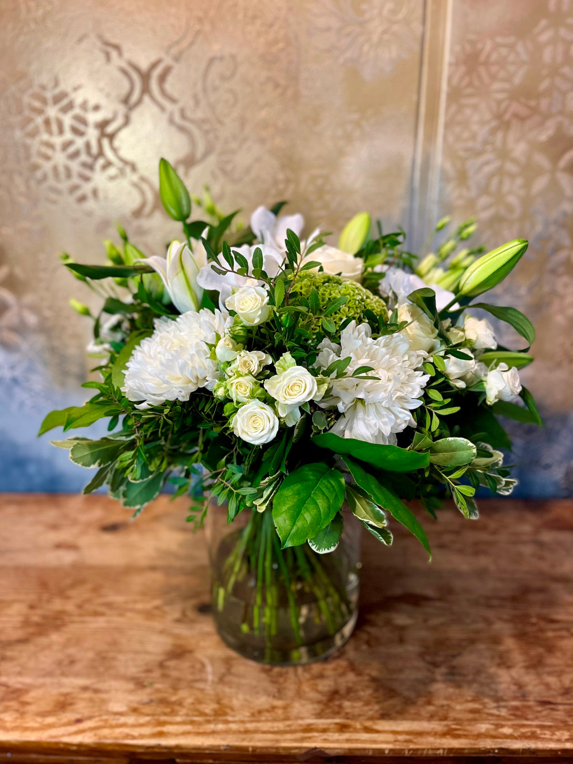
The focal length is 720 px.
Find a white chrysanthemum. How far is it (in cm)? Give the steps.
Location: (378, 394)
Endpoints: (366, 324), (383, 443)
Apparent span = sqrt((383 - 366)^2 + (443 - 324)^2) = 120 px
True span: about 10.6 cm
Distance = focal length * true span / apparent span = 720 * 10.6 / 120 = 63.6 cm
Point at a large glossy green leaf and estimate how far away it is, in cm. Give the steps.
Location: (374, 452)
Endpoints: (313, 438), (427, 465)
Apparent span = sqrt((427 - 313)^2 + (465 - 438)^2) = 117 px
True span: about 9.8 cm
Distance = focal length * true span / apparent span = 720 * 9.8 / 117 = 60.3 cm
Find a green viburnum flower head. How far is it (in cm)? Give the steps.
Location: (339, 290)
Endpoints: (295, 280), (387, 314)
Apparent span = sqrt((387 - 295)^2 + (314 - 280)^2) = 98 px
True span: about 9.1 cm
Distance = focal length * true span / apparent span = 720 * 9.1 / 98 = 66.9 cm
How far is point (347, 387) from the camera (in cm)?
63.4
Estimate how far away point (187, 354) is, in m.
0.64
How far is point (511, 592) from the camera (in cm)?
97.2
